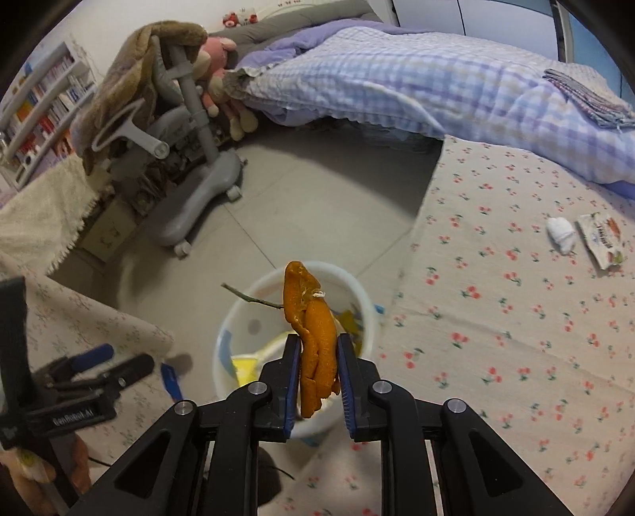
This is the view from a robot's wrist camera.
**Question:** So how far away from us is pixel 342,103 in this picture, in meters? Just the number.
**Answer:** 0.571

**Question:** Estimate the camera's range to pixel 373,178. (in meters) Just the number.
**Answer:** 0.774

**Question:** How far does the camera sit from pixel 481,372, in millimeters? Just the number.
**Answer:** 148

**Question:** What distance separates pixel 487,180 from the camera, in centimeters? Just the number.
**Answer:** 24.3

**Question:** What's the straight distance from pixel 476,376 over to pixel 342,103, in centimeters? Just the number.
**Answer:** 72.2

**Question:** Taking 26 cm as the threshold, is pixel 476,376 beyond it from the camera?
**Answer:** No.

